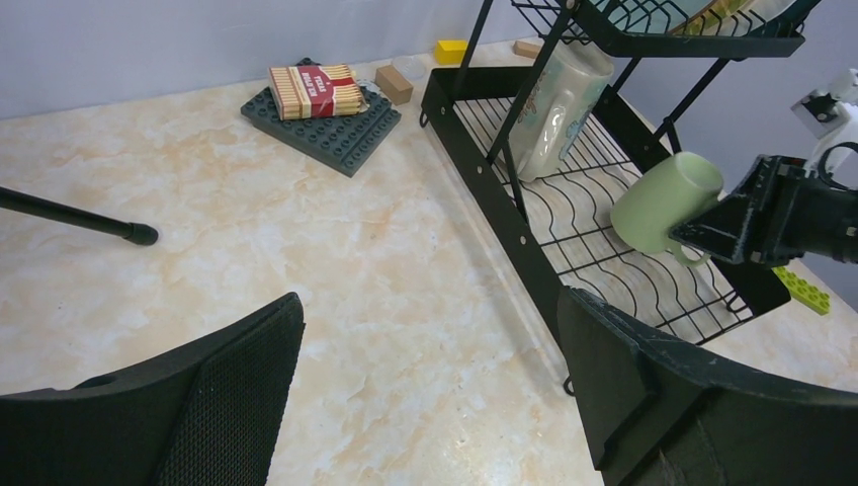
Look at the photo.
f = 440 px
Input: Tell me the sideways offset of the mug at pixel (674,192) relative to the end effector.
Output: 0.247 meters right
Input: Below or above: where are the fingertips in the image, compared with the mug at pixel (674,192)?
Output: below
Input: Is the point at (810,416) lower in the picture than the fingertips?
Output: yes
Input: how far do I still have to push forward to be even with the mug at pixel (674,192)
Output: 0.251 meters
